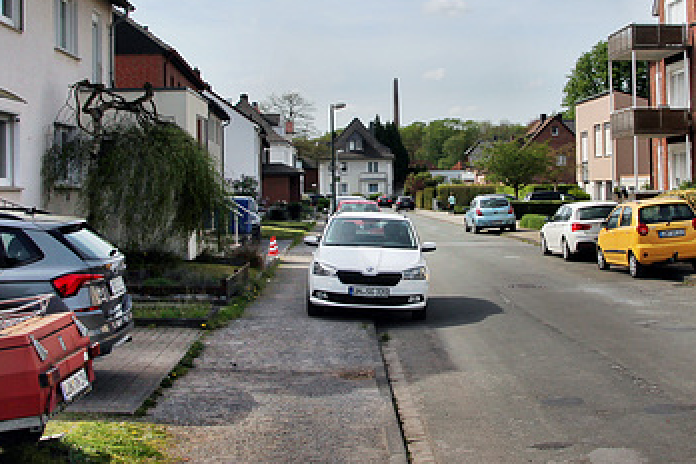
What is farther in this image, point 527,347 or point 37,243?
point 527,347

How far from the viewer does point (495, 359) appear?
1076 cm

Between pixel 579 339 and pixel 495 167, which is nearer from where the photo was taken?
pixel 579 339

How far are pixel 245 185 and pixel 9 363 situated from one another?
42476mm

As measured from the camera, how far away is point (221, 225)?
1713cm

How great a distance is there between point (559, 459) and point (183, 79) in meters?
36.1

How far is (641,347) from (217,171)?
8.28 m

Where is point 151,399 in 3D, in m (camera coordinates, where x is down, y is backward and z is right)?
(1.38, -8.49, -1.63)

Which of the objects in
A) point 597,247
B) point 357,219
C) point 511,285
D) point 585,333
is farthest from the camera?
point 597,247

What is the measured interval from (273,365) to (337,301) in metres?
3.40

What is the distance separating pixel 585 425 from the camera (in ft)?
24.9

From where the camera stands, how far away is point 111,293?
28.9 ft

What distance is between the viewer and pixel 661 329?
495 inches

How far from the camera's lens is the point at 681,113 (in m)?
34.8

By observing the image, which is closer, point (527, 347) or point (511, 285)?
point (527, 347)

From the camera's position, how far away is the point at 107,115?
18.8m

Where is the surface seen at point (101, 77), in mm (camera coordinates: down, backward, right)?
(-3331, -21289, -5257)

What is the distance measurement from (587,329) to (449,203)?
65.2 m

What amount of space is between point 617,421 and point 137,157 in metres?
10.2

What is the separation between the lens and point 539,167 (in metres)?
56.6

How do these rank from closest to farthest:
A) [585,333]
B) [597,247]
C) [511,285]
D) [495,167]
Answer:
[585,333] < [511,285] < [597,247] < [495,167]

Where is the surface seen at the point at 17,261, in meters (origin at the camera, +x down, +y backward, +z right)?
(0.23, -8.50, -2.75)

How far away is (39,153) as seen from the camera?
17.0 m
